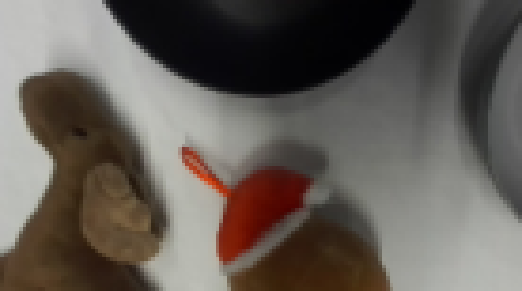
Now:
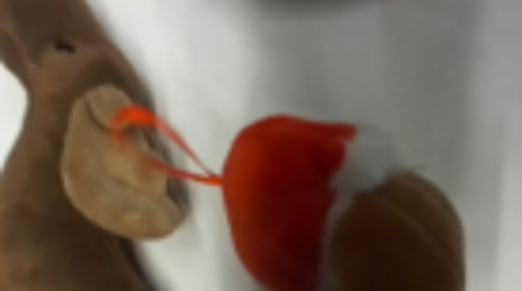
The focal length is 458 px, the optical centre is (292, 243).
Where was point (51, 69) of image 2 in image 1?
[70, 149]
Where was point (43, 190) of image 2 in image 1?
[67, 228]
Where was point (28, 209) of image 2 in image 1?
[58, 240]
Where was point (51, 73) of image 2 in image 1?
[71, 152]
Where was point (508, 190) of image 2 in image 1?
[392, 223]
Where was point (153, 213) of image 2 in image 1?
[141, 246]
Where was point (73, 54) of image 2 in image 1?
[85, 138]
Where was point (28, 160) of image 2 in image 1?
[56, 207]
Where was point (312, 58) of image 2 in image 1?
[255, 127]
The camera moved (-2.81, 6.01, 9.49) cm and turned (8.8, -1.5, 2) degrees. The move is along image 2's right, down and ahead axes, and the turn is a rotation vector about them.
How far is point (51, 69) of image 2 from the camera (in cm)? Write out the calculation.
Match in image 1: (70, 149)
Lens distortion: small
With the camera's turn undone = (70, 149) rotated by (-8.8, 1.5, -2) degrees = (87, 229)
Parallax in y = 229 - 69 = 160 px
Pixels from centre = 229 - 243 = -14 px
Depth = (focal length * move down - pixels from centre * move ahead) / parallax = (458 * 6.01 - (-14) * 9.49) / 160 = (2752.58 - (-132.86)) / 160 = 2885.44 / 160 = 18.0 cm
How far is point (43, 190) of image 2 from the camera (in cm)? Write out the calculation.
Match in image 1: (67, 228)
Lens distortion: small
With the camera's turn undone = (67, 228) rotated by (-8.8, 1.5, -2) degrees = (81, 306)
Parallax in y = 306 - 190 = 116 px
Pixels from centre = 306 - 243 = 63 px
Depth = (focal length * move down - pixels from centre * move ahead) / parallax = (458 * 6.01 - 63 * 9.49) / 116 = (2752.58 - 597.87) / 116 = 2154.71 / 116 = 18.6 cm
